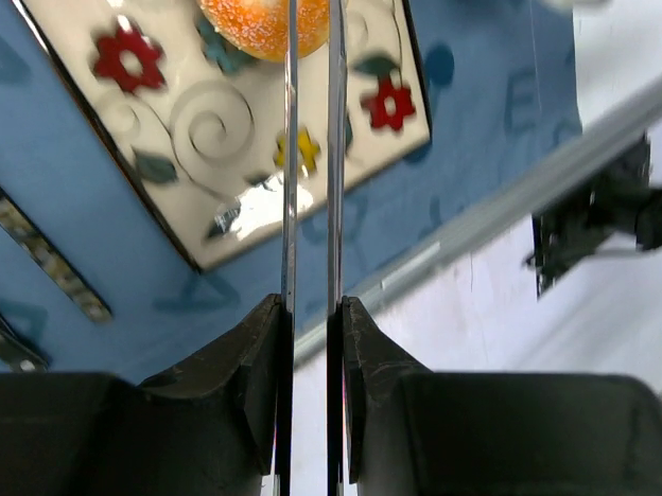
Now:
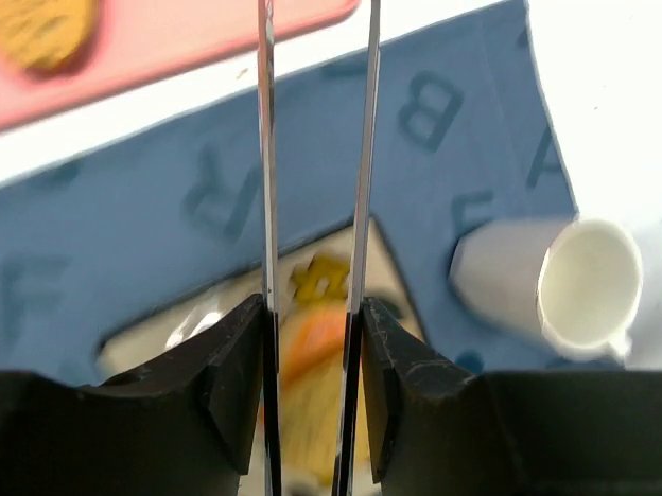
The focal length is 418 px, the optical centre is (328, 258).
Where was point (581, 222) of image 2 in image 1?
out of view
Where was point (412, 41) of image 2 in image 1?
out of view
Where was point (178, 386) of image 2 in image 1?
on the gripper
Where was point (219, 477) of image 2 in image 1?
on the gripper
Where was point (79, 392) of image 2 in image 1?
on the gripper
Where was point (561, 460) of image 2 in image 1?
on the gripper
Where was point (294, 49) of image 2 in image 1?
out of view
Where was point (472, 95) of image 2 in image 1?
out of view
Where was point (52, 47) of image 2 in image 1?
out of view
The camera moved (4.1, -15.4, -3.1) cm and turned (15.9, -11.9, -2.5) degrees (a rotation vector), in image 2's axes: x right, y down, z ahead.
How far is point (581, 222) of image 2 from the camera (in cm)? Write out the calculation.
Same point in image 1: out of view, so can't triangulate
Depth: about 24.8 cm
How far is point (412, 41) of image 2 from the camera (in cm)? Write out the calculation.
Same point in image 1: out of view, so can't triangulate
Depth: about 31.7 cm
